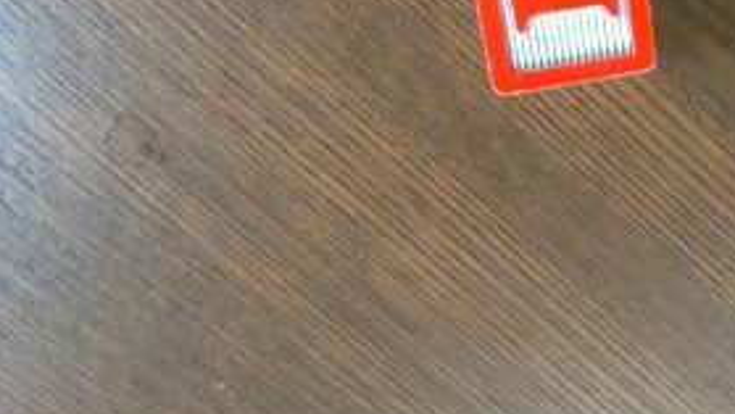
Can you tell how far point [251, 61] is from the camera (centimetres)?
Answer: 19.3
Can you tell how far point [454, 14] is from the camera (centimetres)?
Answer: 18.1
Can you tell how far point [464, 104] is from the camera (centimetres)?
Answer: 18.5
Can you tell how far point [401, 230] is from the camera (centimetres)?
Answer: 19.4
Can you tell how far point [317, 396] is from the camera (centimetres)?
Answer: 20.7
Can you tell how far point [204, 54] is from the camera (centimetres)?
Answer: 19.5
